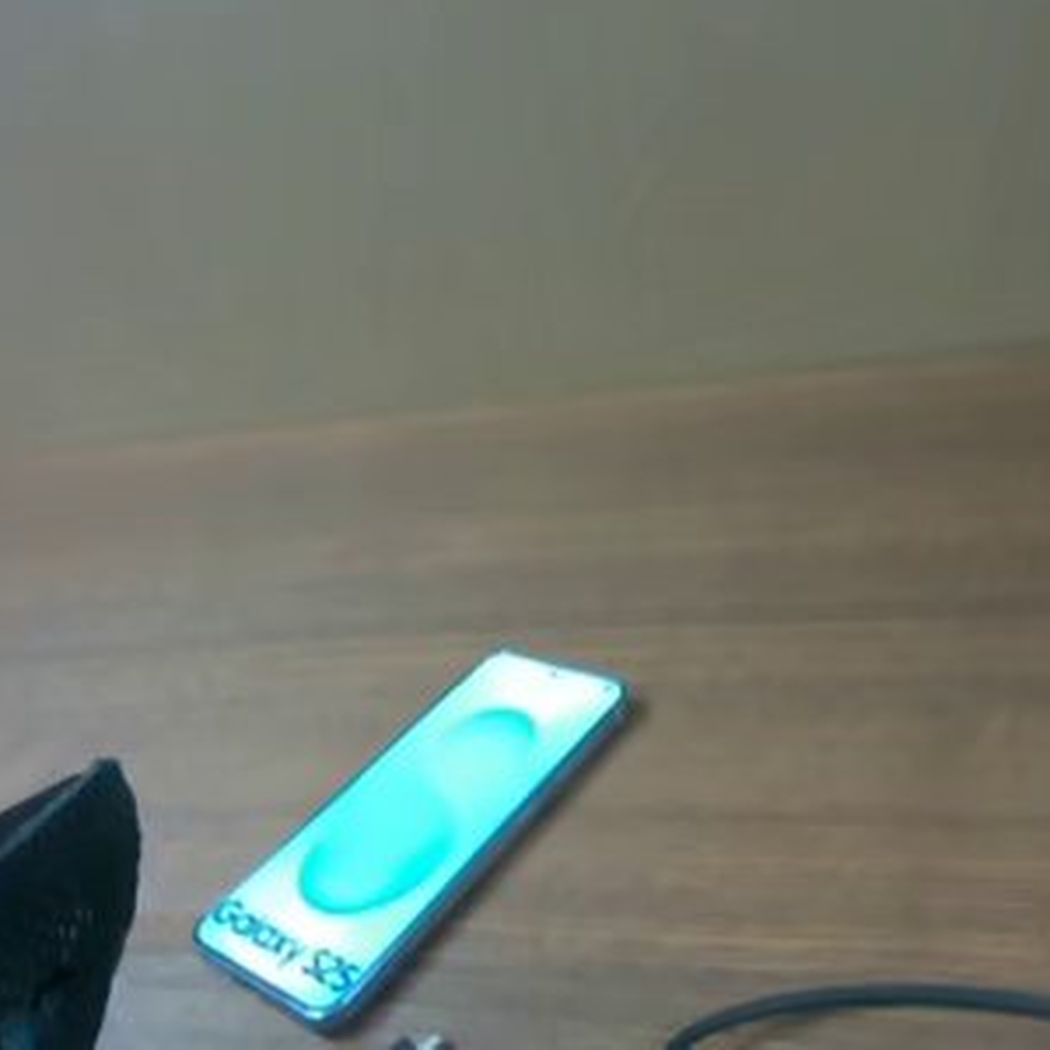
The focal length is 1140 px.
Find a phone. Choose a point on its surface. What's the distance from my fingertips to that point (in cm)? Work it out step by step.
Where the fingertips would meet: at (683, 833), depth ≈ 9.5 cm
Phone: at (334, 908), depth ≈ 33.4 cm
Forward = object depth - fingertip depth = 33.4 - 9.5 = 23.9 cm
Right of the fingertips ≈ -10.4 cm
Down from the fingertips ≈ 11.1 cm
Distance = √(forward² + right² + down²) = √(23.9² + (-10.4)² + 11.1²) = 28.3 cm
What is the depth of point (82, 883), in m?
0.086
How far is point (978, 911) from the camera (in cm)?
29.7
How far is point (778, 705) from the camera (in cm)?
38.5
